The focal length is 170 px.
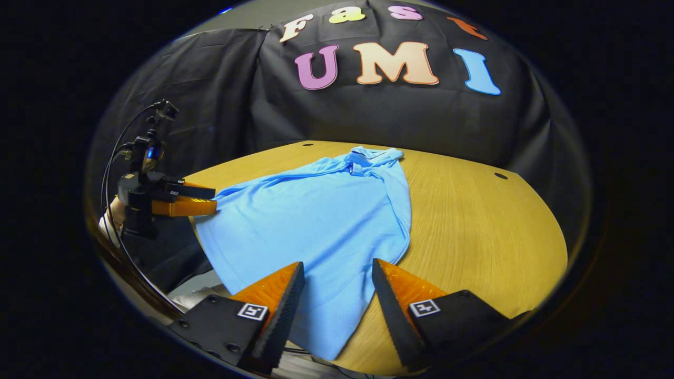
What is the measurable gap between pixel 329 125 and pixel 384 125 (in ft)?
0.932

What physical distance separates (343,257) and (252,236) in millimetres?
122

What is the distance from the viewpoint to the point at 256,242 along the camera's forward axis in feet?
0.607

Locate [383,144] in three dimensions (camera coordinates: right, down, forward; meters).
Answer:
(0.214, -0.261, 0.731)

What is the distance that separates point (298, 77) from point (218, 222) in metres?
0.938

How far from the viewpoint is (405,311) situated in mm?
63

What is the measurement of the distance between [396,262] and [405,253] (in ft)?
0.065

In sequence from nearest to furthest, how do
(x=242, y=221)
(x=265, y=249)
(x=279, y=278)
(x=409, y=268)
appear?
(x=279, y=278), (x=409, y=268), (x=265, y=249), (x=242, y=221)

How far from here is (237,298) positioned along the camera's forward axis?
70 millimetres

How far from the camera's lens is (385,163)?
1.390 ft

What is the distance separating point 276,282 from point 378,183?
282 mm

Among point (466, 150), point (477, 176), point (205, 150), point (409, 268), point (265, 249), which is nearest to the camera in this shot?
point (409, 268)

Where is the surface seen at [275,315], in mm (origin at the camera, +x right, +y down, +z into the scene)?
(-32, 72, 61)

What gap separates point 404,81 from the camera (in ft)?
1.694

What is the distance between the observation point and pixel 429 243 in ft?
0.545

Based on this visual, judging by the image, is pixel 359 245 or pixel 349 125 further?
pixel 349 125

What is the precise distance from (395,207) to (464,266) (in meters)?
0.142

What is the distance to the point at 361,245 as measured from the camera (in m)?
0.181

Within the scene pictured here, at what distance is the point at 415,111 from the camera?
56.8cm

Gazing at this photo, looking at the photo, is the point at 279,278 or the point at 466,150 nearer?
the point at 279,278

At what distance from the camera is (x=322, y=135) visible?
859 millimetres

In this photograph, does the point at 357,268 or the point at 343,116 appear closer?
the point at 357,268

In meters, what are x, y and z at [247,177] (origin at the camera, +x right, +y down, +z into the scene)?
(-0.238, -0.050, 0.396)
